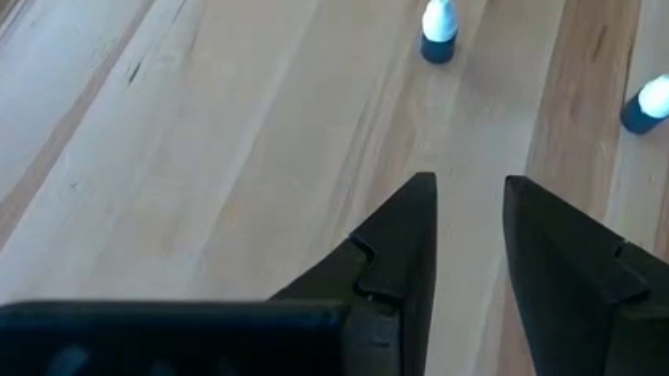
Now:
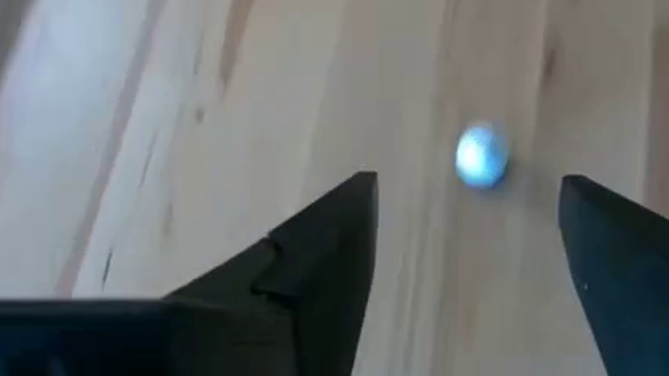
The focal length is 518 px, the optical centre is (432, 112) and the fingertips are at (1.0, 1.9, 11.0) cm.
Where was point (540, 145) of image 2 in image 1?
[480, 41]
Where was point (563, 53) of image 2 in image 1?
out of view
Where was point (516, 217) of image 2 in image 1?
[455, 84]
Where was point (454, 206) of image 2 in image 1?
[411, 70]
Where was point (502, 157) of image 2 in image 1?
[454, 28]
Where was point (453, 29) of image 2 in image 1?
out of view
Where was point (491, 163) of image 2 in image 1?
[447, 21]
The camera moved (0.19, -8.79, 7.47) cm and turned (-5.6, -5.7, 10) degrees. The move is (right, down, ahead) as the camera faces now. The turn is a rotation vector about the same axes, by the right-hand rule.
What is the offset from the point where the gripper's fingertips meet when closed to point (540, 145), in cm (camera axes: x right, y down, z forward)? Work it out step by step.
In image 1: (480, 41)
Lens distortion: small
Without the rotation = (480, 41) rotated by (5.6, 5.7, -10) degrees = (516, -25)
Disparity in y = -25 - 145 = -170 px
Pixels from centre = -25 - 112 = -137 px
Depth = (focal length * move down - pixels from centre * move ahead) / disparity = (518 * (-8.79) - (-137) * 7.47) / (-170) = (-4553.22 - (-1023.39)) / (-170) = -3529.83 / (-170) = 20.8 cm
Right of the camera = (x - centre x) * depth / focal length = (540 - 432) * 20.8 / 518 = 4.3 cm
Down from the camera = (y - centre y) * depth / focal length = (145 - 112) * 20.8 / 518 = 1.3 cm
From the fingertips = (right, down, depth) - fingertips = (4.3, 1.3, 20.8) - (1.0, 1.9, 11.0) = (3.3, -0.6, 9.8) cm
Would the fingertips close on that exact spot? no
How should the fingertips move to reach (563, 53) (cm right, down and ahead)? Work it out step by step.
In image 1: out of view, so can't triangulate
Depth by eye ~ 21.8 cm
Right of the camera = (x - centre x) * depth / focal length = (563 - 432) * 21.8 / 518 = 5.5 cm
Down from the camera = (y - centre y) * depth / focal length = (53 - 112) * 21.8 / 518 = -2.5 cm
From the fingertips = (right, down, depth) - fingertips = (5.5, -2.5, 21.8) - (1.0, 1.9, 11.0) = (4.5, -4.4, 10.8) cm
Would the fingertips close on that exact spot? no
